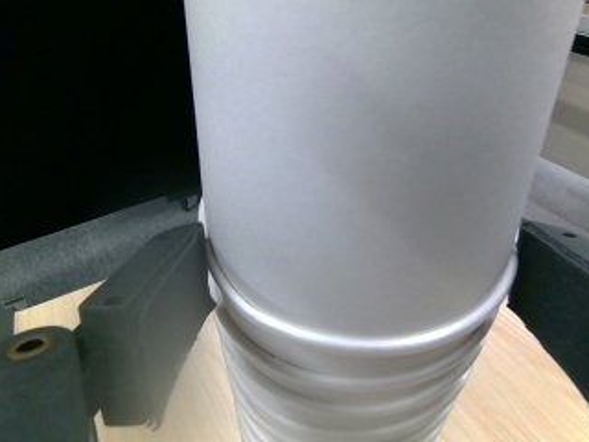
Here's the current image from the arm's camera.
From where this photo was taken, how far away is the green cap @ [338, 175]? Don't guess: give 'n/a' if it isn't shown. n/a
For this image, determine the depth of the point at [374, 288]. 6.8 centimetres
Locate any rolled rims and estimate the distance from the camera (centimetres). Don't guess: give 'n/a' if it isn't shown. [367, 332], 7.3 centimetres
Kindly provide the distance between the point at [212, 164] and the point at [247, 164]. 1.1 centimetres
